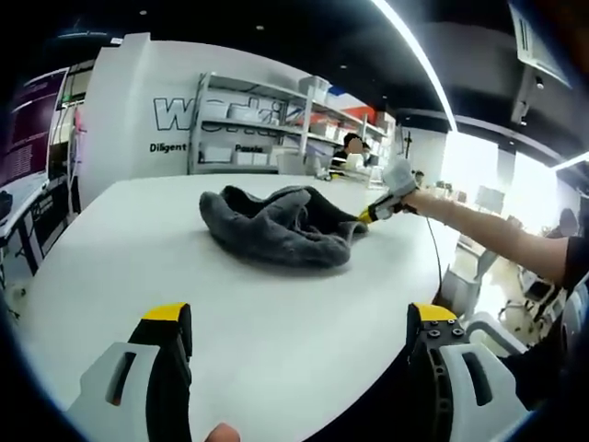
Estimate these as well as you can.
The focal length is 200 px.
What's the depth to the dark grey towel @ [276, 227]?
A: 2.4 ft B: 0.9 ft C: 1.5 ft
B: 0.9 ft
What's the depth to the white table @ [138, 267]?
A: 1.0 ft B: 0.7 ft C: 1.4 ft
B: 0.7 ft
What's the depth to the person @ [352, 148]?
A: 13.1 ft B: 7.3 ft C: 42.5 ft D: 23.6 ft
B: 7.3 ft
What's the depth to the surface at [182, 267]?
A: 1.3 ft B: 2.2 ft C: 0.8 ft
C: 0.8 ft
